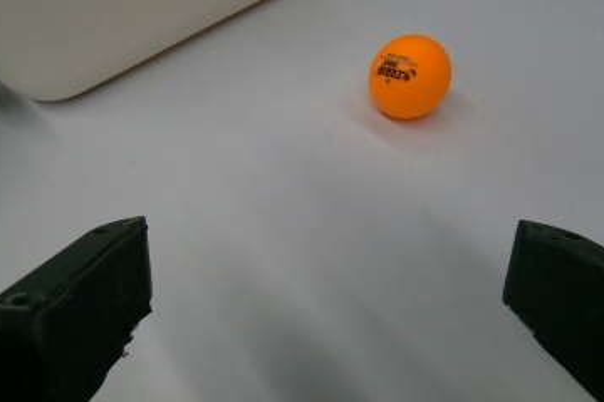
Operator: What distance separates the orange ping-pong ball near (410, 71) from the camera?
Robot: 16.7 cm.
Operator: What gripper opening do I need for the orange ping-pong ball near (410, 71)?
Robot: 3.7 cm.
